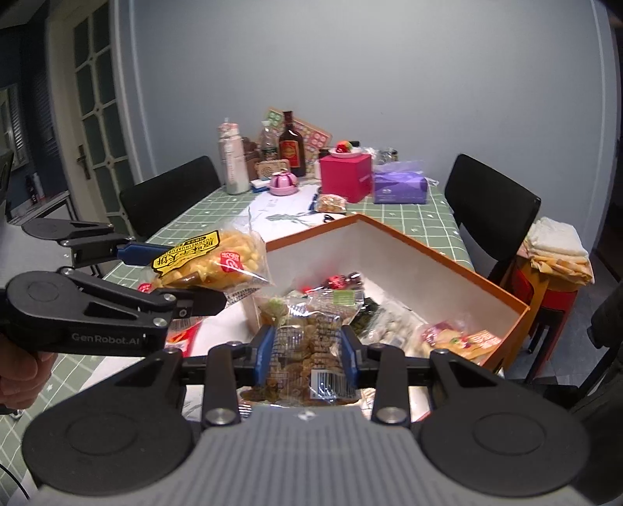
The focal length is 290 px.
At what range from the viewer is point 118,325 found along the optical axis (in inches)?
4.16

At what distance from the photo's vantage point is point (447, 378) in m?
0.071

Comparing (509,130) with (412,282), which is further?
(509,130)

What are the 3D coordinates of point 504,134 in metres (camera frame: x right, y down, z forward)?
(0.724, -0.472, 0.811)

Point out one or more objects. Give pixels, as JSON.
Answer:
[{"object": "orange box", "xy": [447, 257]}]

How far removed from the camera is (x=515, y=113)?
2.476 ft

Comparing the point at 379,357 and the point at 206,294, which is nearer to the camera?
the point at 379,357

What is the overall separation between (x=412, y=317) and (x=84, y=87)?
6.934 feet

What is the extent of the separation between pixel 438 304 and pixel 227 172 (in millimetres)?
786

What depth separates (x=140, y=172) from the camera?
128.6 centimetres

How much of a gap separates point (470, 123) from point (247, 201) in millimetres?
830

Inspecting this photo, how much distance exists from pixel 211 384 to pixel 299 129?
1.091 m

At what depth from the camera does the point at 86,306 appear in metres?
0.103

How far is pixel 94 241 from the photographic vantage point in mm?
162

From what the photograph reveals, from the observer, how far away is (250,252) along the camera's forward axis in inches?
7.64

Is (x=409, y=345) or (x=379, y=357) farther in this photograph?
(x=409, y=345)

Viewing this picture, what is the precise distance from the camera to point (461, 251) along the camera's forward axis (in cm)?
53.9

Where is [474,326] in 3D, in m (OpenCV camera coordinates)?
(0.180, 0.068, 0.273)
